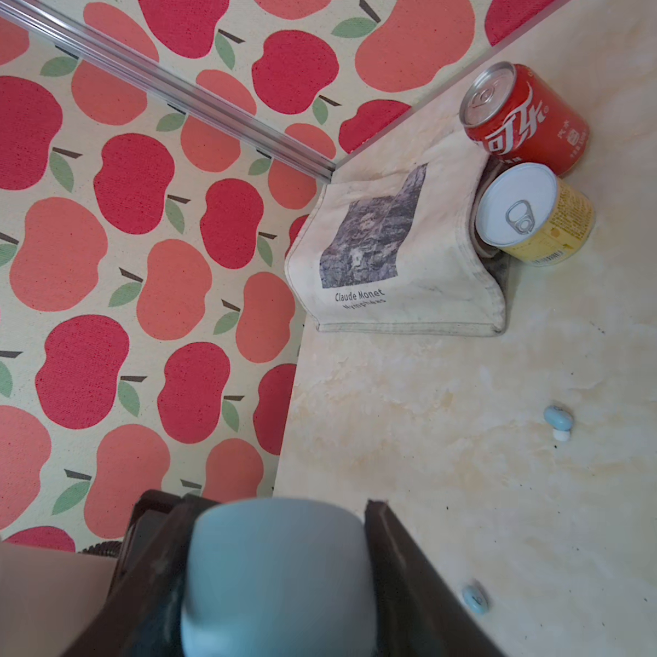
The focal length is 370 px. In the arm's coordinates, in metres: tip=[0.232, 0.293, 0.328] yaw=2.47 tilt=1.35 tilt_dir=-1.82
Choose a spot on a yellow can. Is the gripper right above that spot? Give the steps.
Yellow can: pixel (554, 228)
Spot straight below the gripper: (278, 526)
Error right in the picture ≈ 0.020 m
Error up in the picture ≈ 0.235 m
Picture right, in the arm's axes = (cos(yaw), sin(yaw)) = (cos(2.47), sin(2.47)) = (-0.783, 0.622)
Picture up, in the arm's axes = (-sin(yaw), cos(yaw)) = (-0.622, -0.783)
Move = error right × picture right + error up × picture up = 0.020 × (-0.783, 0.622) + 0.235 × (-0.622, -0.783) = (-0.162, -0.172) m
Target = tip + move = (0.232, 0.293) + (-0.162, -0.172) = (0.070, 0.121) m
Length of the move = √((-0.162)² + (-0.172)²) = 0.236 m
Lined up (within 0.02 m)? 0.236 ≥ 0.02, so no
